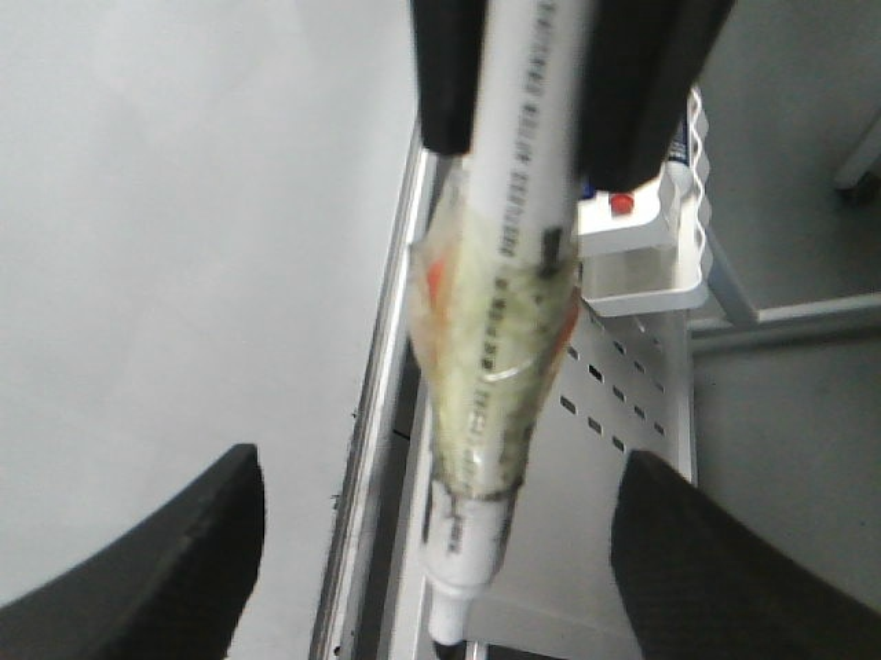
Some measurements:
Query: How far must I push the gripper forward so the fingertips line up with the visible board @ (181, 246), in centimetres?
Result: 11.5
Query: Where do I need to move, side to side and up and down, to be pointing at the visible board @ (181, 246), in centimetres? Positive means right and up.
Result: (-8.2, 1.2)
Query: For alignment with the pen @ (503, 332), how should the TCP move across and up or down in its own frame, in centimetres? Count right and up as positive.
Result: (0.8, 3.6)
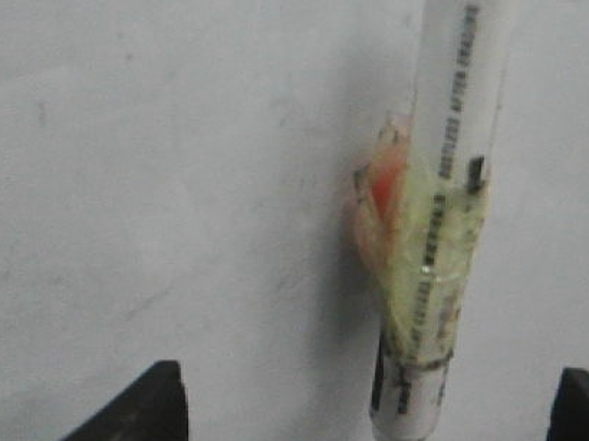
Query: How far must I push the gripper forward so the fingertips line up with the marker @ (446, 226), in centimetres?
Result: 2.1
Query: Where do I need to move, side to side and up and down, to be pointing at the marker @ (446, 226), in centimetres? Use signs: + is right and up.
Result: (1.4, 2.5)
